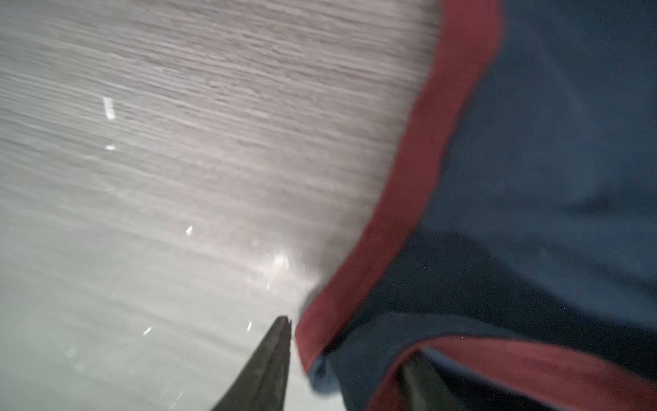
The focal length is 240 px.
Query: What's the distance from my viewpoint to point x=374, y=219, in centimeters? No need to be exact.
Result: That's 11 centimeters.
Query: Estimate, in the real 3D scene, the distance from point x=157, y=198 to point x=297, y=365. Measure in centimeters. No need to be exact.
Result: 11 centimeters
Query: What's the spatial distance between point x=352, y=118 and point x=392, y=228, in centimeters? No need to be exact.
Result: Around 5 centimeters, point to point.
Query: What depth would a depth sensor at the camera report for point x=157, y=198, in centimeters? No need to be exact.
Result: About 12 centimeters from the camera.
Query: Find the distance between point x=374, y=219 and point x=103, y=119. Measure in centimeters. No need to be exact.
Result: Just about 14 centimeters.
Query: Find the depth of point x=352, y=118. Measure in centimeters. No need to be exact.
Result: It's about 10 centimeters away.
